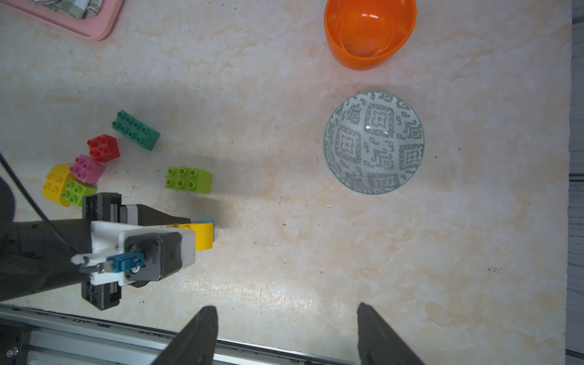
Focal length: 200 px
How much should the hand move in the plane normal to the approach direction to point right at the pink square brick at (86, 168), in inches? left: 12.5; down: 0.9
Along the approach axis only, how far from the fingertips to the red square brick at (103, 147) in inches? 9.8
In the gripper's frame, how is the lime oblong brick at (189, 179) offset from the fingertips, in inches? left: 5.6; down: 1.0; forward: 8.1
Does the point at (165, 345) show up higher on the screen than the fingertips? no
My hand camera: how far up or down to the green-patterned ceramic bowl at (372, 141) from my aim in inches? up: 0.9
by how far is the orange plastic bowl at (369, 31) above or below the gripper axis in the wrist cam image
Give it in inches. up: 5.9
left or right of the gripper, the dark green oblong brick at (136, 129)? left
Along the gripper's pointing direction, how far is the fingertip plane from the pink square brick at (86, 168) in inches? 9.3
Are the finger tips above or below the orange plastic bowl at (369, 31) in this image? below
